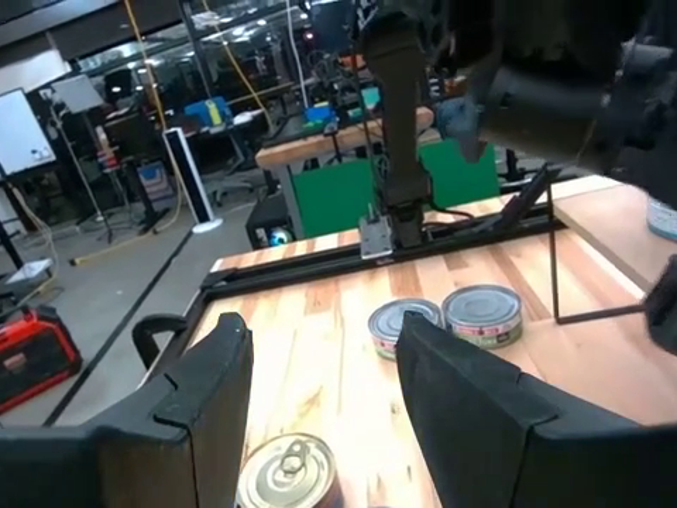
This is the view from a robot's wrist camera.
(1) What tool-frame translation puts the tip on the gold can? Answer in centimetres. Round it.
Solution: left by 1, down by 25, forward by 20
